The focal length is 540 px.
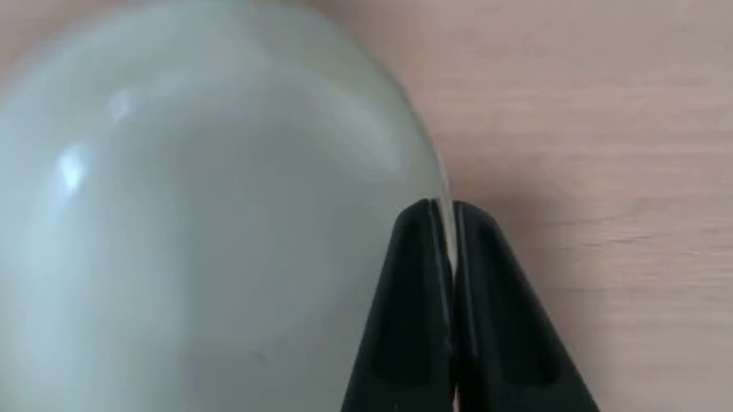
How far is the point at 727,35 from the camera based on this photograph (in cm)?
15.9

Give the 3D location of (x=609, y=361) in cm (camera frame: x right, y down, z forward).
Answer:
(6.8, 4.4, 14.5)

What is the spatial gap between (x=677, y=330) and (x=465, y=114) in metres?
0.088

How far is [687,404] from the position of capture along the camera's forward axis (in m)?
0.140

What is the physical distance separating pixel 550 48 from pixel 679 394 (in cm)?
10.8

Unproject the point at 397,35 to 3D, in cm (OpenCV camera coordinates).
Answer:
(1.1, -5.5, 17.8)

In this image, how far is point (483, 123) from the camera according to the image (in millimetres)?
166

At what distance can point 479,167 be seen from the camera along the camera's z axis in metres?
0.163

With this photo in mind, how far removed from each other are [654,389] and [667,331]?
0.016 metres

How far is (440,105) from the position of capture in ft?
0.560

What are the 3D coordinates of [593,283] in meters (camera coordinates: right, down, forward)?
(0.065, 0.022, 0.149)

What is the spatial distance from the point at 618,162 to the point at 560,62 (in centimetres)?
3.6

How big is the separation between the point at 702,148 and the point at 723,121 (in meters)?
0.011

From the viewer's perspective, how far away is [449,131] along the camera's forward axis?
0.168 meters

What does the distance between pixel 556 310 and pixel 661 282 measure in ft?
0.100

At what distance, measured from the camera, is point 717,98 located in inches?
6.16

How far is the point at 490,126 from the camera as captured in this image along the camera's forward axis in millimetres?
165

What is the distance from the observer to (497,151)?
0.535ft
